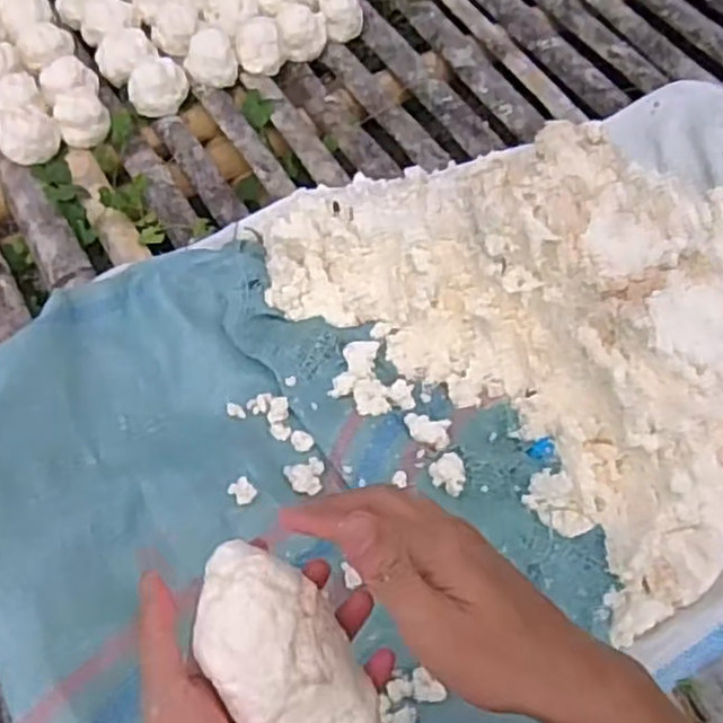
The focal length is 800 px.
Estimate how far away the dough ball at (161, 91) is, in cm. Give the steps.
Endpoints: (126, 87), (190, 87)
Actual size ~ 8.3 cm
Size in pixels = 190 - 126 = 64 px
Distance = focal length * actual size / size in pixels = 800 * 8.3 / 64 = 103.8 cm
